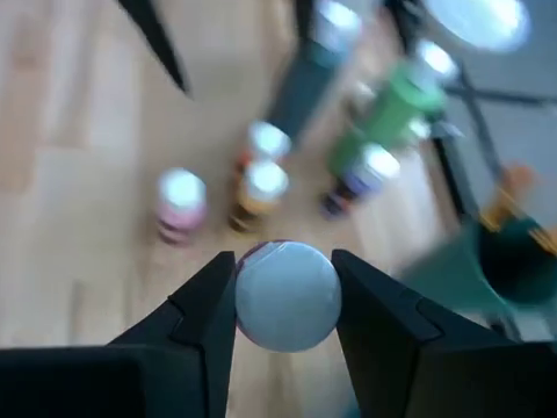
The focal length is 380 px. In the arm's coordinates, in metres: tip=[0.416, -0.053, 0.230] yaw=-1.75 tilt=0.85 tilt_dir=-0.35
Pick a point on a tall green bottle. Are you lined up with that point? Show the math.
Tall green bottle: pixel (411, 98)
Going straight down, the gripper lands at: (291, 270)
Error right in the picture ≈ 0.137 m
Error up in the picture ≈ 0.182 m
Picture right, in the arm's axes = (cos(yaw), sin(yaw)) = (cos(-1.75), sin(-1.75)) = (-0.178, -0.984)
Picture up, in the arm's axes = (-sin(yaw), cos(yaw)) = (0.984, -0.178)
Move = error right × picture right + error up × picture up = 0.137 × (-0.178, -0.984) + 0.182 × (0.984, -0.178) = (0.155, -0.167) m
New position = tip + move = (0.416, -0.053) + (0.155, -0.167) = (0.571, -0.220) m
Length of the move = √(0.155² + (-0.167)²) = 0.228 m
Lined up (within 0.02 m)? 0.228 ≥ 0.02, so no
